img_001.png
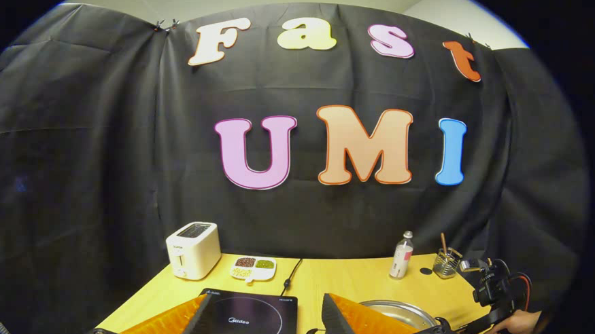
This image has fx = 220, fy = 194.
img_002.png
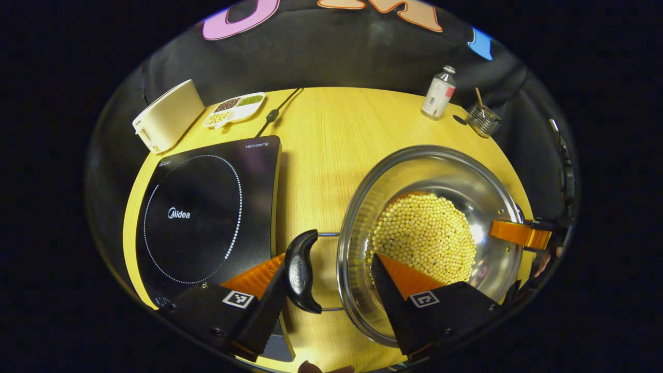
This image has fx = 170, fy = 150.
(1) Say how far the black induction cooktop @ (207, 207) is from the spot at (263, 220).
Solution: 7.7 centimetres
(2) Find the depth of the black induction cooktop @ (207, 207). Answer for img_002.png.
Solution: 14.8 centimetres
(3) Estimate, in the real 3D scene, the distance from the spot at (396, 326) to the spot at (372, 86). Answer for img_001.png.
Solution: 77.6 centimetres
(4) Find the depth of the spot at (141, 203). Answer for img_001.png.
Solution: 70.4 centimetres
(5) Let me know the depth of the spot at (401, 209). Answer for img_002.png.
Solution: 19.3 centimetres
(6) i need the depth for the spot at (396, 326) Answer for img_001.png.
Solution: 7.6 centimetres
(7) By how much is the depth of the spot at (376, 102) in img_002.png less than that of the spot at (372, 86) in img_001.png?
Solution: 34.1 centimetres
